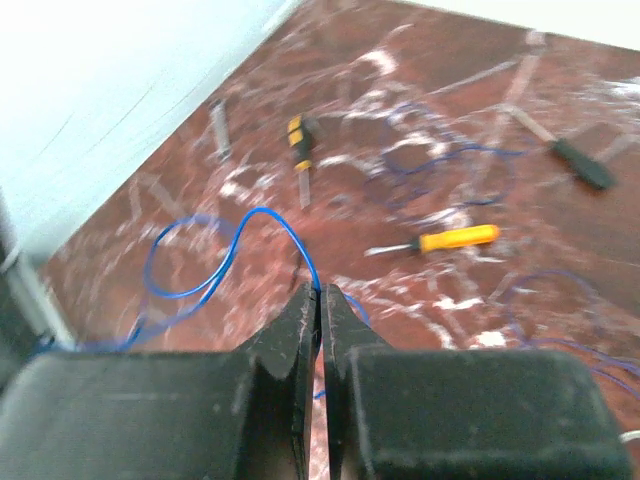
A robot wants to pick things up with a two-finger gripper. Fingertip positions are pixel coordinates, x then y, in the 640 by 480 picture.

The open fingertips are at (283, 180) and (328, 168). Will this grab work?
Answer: No

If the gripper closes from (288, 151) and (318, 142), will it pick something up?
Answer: Yes

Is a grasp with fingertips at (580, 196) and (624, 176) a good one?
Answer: Yes

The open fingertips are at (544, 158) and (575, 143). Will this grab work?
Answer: Yes

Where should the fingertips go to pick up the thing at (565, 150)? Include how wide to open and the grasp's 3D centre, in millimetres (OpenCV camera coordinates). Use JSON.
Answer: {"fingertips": [[562, 177], [595, 156]], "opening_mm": 39, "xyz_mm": [264, -78, 399]}

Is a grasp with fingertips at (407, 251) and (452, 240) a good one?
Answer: No

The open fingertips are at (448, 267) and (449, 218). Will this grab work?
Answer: Yes

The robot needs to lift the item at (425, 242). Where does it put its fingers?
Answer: [[446, 228], [452, 257]]

